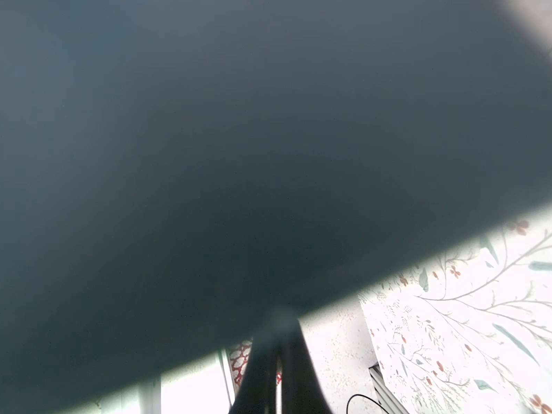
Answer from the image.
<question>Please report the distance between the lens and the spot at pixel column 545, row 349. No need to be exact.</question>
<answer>Its depth is about 17 centimeters.</answer>
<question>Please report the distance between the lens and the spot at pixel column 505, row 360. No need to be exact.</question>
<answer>Its depth is about 21 centimeters.</answer>
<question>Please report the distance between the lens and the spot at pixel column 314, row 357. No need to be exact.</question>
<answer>Its depth is about 63 centimeters.</answer>
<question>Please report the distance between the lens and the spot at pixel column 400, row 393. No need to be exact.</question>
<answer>Its depth is about 45 centimeters.</answer>
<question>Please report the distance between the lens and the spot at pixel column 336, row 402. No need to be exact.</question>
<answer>Its depth is about 61 centimeters.</answer>
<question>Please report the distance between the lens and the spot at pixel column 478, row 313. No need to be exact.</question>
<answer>Its depth is about 22 centimeters.</answer>
